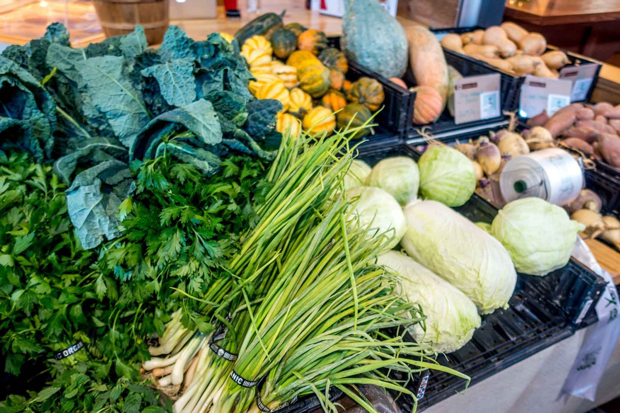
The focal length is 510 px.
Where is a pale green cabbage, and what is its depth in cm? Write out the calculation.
Position in the image: (460, 253)
Edge pixels: (405, 207), (509, 296)
Size in pixels = sqrt((509 - 405)**2 + (296 - 207)**2) = 137 px
Actual size ~ 23.9 cm
Depth = focal length * actual size / size in pixels = 510 * 23.9 / 137 = 89.0 cm
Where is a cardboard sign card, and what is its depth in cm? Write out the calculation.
Position in the image: (543, 95)
Edge pixels: (519, 102), (572, 87)
Size in pixels = sqrt((572 - 519)**2 + (102 - 87)**2) = 55 px
Actual size ~ 14.7 cm
Depth = focal length * actual size / size in pixels = 510 * 14.7 / 55 = 136.3 cm
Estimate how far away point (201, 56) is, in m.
0.837
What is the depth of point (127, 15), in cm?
137.2
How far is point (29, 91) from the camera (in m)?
0.813
